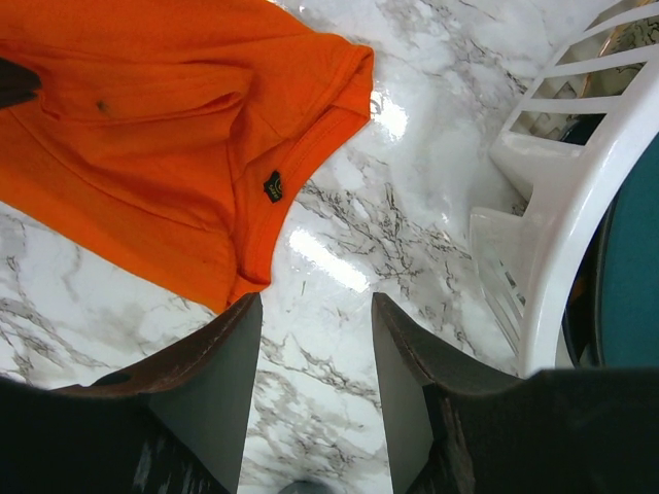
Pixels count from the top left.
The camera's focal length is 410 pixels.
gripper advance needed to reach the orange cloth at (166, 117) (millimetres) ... 155
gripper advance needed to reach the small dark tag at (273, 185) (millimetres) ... 137
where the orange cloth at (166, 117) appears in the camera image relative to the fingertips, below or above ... above
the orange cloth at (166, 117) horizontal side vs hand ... left
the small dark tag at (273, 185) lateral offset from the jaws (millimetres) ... left by 34
